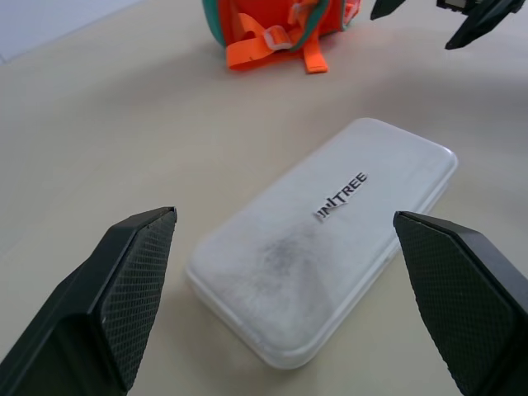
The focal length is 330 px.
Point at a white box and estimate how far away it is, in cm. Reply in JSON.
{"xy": [283, 271], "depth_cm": 14.7}
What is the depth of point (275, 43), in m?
0.331
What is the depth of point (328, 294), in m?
0.140
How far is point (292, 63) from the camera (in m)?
0.348
